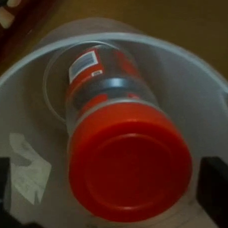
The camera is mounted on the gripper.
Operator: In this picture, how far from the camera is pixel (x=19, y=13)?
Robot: 24.3 centimeters, roughly.
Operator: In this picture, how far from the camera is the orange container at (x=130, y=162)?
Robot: 14.3 centimeters, roughly.
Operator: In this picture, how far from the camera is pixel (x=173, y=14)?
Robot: 27.7 centimeters, roughly.
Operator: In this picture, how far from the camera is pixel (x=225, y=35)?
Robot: 28.9 centimeters, roughly.
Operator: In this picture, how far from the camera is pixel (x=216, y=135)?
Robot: 20.1 centimeters, roughly.
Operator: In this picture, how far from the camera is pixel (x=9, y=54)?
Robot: 26.8 centimeters, roughly.
